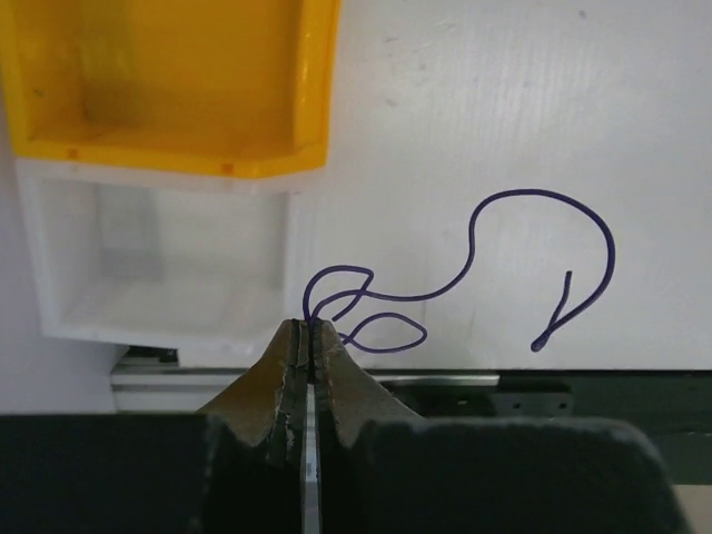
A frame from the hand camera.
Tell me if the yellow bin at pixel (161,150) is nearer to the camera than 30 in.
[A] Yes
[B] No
A
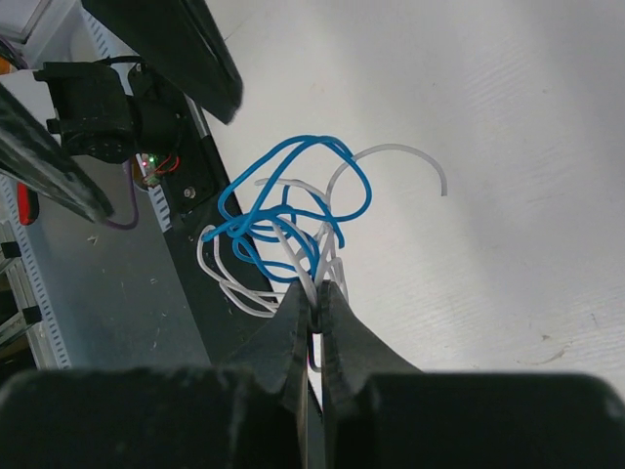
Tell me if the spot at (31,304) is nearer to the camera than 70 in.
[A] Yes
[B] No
A
